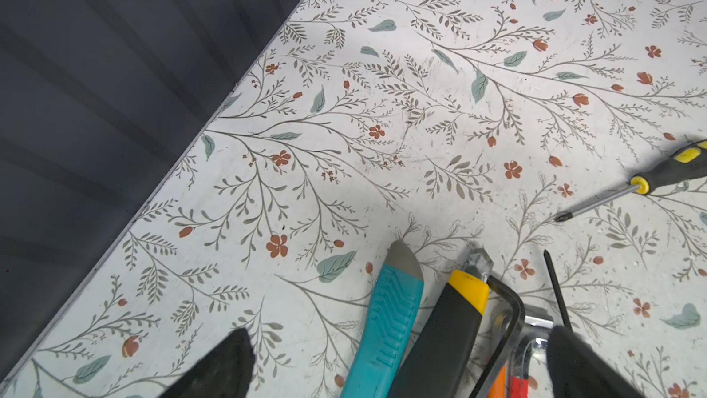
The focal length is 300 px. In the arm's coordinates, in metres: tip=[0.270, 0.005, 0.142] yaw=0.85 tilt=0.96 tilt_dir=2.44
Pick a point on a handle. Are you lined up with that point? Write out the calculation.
Handle: at (704, 157)
Spot straight below the gripper: (401, 345)
Gap right in the picture ≈ 0.245 m
Gap up in the picture ≈ 0.122 m
Picture right, in the arm's axes = (cos(yaw), sin(yaw)) = (cos(0.85), sin(0.85)) = (0.660, 0.751)
Picture up, in the arm's axes = (-sin(yaw), cos(yaw)) = (-0.751, 0.660)
Move = gap right · picture right + gap up · picture up = 0.245 · (0.660, 0.751) + 0.122 · (-0.751, 0.660) = (0.070, 0.265) m
New position = tip + move = (0.270, 0.005) + (0.070, 0.265) = (0.340, 0.270) m
Distance to move = √(0.070² + 0.265²) = 0.274 m
Lined up (within 0.02 m)? 0.274 ≥ 0.02, so no
